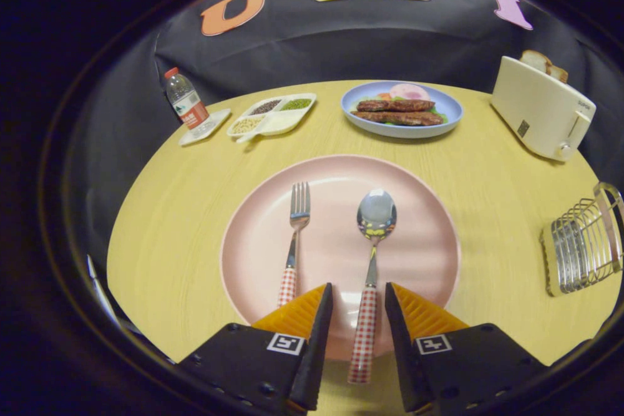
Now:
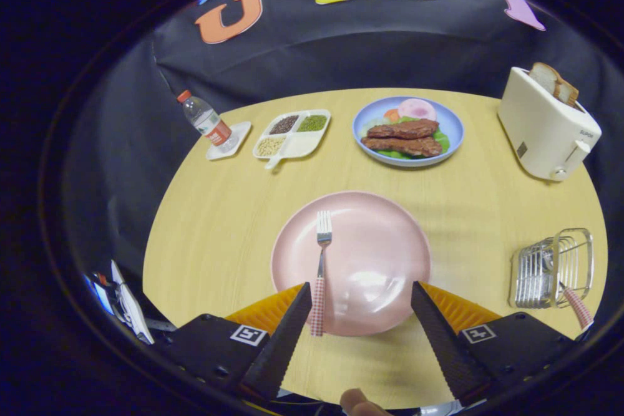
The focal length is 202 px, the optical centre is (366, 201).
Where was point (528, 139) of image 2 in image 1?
[528, 116]
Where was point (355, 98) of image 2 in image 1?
[344, 85]
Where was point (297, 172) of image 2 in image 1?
[273, 148]
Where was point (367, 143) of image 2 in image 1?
[358, 115]
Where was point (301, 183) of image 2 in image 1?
[276, 157]
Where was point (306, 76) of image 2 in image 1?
[293, 69]
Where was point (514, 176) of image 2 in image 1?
[519, 155]
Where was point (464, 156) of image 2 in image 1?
[464, 134]
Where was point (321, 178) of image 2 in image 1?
[300, 152]
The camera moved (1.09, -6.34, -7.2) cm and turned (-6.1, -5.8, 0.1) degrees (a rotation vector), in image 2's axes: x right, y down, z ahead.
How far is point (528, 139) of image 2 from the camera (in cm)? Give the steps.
Same point in image 1: (528, 116)
Lens distortion: too large to triangulate
Depth ≈ 24.3 cm
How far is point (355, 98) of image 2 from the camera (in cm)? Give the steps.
Same point in image 1: (344, 85)
Lens distortion: too large to triangulate
Depth ≈ 46.2 cm
